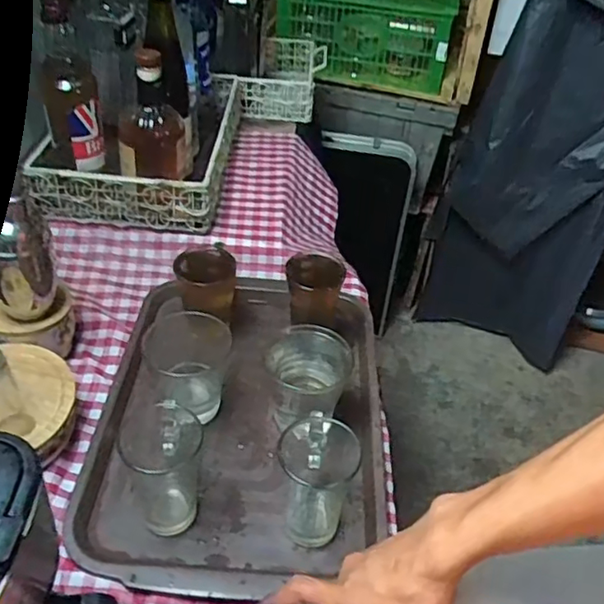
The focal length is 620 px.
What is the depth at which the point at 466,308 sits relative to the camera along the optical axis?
175.6cm

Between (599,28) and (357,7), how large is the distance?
50.8cm

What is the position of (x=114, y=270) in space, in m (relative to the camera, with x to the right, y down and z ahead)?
(-0.258, -0.044, 0.849)

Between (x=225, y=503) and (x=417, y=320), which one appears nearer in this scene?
(x=225, y=503)

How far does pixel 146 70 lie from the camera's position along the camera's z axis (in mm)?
790

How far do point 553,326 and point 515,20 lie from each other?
2.674 feet

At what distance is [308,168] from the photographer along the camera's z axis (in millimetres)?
1087

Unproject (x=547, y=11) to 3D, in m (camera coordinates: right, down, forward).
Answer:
(0.491, -0.582, 1.234)

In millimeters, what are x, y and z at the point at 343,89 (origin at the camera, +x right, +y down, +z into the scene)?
(96, -493, 1430)

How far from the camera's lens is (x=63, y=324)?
2.376ft

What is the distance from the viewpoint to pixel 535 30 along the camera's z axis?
1.281 metres

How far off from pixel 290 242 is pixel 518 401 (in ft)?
3.227

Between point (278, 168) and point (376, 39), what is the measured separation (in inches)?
23.32

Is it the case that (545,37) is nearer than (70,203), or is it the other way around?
(70,203)

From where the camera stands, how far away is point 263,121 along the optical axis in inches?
45.76

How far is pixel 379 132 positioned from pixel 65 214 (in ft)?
2.704

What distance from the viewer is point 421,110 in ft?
4.643

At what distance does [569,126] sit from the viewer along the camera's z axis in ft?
4.419

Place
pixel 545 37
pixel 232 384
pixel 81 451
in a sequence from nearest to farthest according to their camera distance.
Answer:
pixel 81 451 → pixel 232 384 → pixel 545 37

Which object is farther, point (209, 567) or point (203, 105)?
point (203, 105)

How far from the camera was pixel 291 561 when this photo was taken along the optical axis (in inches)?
22.37

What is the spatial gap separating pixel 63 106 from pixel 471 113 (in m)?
0.948

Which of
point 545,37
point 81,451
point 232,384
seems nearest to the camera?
point 81,451
